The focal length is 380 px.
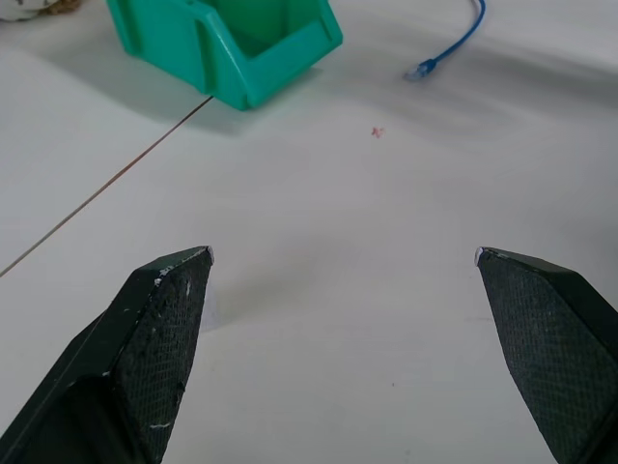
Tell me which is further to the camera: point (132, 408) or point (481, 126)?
point (481, 126)

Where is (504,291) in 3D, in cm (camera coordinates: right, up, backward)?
(4.6, -1.4, -9.0)

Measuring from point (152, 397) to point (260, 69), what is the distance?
0.248m

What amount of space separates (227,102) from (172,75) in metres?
0.065

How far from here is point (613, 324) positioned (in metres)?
0.063

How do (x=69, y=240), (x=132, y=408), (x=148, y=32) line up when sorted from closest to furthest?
1. (x=132, y=408)
2. (x=69, y=240)
3. (x=148, y=32)

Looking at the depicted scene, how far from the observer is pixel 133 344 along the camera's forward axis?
0.200ft

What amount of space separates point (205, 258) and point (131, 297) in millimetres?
33

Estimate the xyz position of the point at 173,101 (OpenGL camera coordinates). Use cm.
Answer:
(-10.7, 10.4, -29.8)

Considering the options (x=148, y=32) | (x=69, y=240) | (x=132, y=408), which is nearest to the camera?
(x=132, y=408)

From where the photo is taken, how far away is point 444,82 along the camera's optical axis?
334 millimetres

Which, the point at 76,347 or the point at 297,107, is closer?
the point at 76,347

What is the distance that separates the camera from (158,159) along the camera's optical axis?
257 mm

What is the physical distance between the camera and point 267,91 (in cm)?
27.3

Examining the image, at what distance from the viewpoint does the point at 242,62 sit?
25.6cm

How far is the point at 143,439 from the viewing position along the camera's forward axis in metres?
0.063

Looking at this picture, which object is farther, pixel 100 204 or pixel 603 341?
pixel 100 204

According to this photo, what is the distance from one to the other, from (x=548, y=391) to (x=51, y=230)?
0.245m

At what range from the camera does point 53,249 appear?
0.210 metres

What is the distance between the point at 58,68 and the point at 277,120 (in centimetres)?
19.0

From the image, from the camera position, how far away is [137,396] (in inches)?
2.42

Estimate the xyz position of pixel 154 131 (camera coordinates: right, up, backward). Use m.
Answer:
(-0.112, 0.073, -0.274)

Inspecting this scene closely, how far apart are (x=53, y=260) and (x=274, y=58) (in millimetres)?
195
